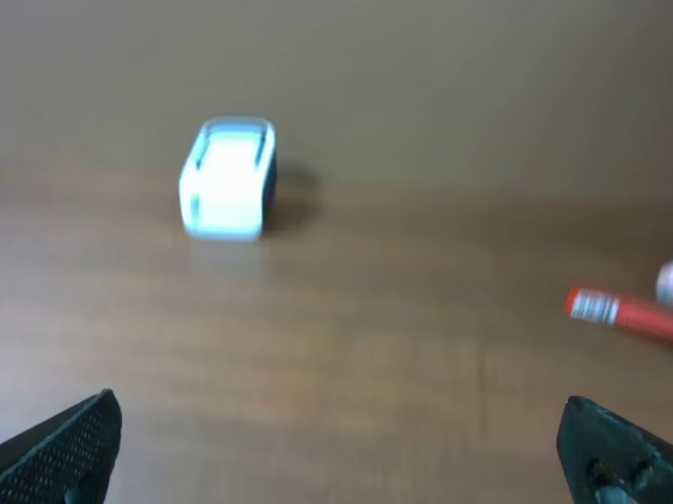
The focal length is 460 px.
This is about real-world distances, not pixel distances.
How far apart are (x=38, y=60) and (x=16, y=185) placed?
0.168 metres

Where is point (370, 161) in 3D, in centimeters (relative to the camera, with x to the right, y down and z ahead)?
(4.6, -12.0, 60.4)

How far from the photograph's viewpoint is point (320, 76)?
55.3 centimetres

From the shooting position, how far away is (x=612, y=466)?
0.076m

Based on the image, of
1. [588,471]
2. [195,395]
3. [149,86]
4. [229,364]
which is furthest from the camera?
[149,86]

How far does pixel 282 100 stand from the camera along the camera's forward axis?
574 millimetres

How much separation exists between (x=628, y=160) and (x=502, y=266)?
26.2 cm

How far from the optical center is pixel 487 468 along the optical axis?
0.267 m

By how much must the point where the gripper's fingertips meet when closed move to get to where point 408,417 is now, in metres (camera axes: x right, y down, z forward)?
(0.047, 0.074, 0.202)

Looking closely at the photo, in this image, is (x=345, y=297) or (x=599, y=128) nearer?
(x=345, y=297)

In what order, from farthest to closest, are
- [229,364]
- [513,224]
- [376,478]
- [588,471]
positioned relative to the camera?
[513,224] > [229,364] > [376,478] > [588,471]

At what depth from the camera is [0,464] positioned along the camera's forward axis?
6.4 centimetres

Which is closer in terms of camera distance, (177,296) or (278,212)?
(177,296)

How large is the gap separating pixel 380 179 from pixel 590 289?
0.966 feet

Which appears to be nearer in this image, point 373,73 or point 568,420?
point 568,420

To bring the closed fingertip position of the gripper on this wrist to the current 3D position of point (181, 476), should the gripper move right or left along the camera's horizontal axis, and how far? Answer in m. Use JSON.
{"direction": "left", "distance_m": 0.089}

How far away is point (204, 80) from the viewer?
57.2cm

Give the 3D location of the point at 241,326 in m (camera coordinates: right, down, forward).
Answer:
(-0.077, 0.062, 0.373)

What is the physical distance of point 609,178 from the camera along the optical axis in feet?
1.900

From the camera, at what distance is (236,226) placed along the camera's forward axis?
1.612ft

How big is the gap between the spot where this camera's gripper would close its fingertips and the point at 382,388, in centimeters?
23.4

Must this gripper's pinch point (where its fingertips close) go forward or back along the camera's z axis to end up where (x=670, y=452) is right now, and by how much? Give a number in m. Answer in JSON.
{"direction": "back", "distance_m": 0.027}

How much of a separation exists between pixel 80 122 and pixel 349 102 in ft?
1.222

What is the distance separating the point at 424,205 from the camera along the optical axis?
0.576m

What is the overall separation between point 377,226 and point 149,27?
36.6 centimetres

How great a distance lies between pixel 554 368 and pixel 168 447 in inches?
10.71

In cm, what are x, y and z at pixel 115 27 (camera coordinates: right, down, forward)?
(-26.9, -27.4, 55.1)
